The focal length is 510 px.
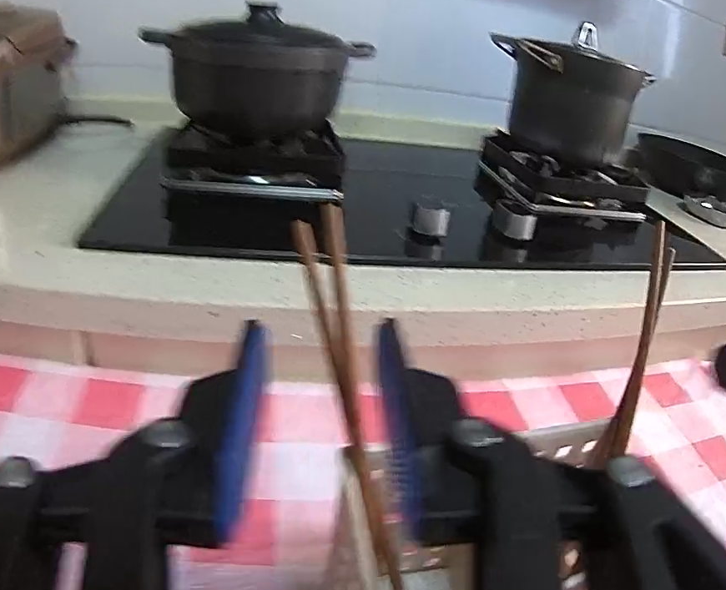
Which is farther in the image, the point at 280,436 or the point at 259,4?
the point at 259,4

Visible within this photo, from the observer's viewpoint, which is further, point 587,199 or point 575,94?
point 587,199

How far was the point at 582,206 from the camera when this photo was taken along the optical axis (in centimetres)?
66.9

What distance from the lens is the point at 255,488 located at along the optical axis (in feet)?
1.168

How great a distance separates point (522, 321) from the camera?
0.451 meters

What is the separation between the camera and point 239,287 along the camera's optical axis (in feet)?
1.353

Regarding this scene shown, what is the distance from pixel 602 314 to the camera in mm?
467

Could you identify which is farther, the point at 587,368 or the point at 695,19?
the point at 695,19

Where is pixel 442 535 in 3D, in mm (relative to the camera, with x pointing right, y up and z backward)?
(13, -39, -76)

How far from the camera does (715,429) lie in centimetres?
44.7

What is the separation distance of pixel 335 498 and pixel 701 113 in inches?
49.67

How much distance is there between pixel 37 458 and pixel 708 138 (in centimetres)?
147.3

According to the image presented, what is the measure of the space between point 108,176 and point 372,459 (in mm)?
530

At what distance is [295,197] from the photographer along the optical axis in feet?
1.902

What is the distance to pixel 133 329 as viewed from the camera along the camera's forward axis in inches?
15.33

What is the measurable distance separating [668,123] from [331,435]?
111.8cm

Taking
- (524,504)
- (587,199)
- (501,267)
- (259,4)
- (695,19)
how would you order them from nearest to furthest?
(524,504) → (501,267) → (259,4) → (587,199) → (695,19)

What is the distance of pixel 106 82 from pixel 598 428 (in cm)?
93.5

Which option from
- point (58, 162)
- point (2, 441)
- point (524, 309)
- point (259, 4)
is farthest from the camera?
point (58, 162)

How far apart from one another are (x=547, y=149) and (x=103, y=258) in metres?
0.569

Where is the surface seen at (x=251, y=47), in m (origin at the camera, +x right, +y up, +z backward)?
(-0.117, 0.261, -0.493)

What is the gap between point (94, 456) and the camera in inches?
13.62

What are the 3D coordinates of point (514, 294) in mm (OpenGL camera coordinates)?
(140, -2, -465)
